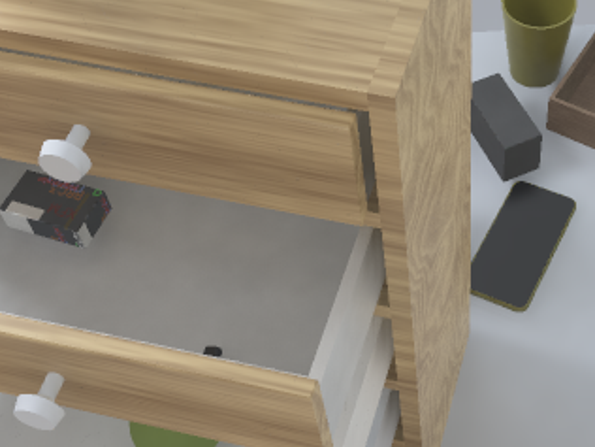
Measured from the camera, the closer of pixel column 264, row 387 and the phone at column 520, row 246 is pixel column 264, row 387.
Measured from the camera, the closer of pixel column 556, row 185 and pixel column 418, row 95 is pixel column 418, row 95.
Measured from the camera, the closer of pixel column 324, row 232 and pixel column 356, row 285 is pixel column 356, row 285.
The camera is separated from pixel column 584, row 187 by 115.1 cm.
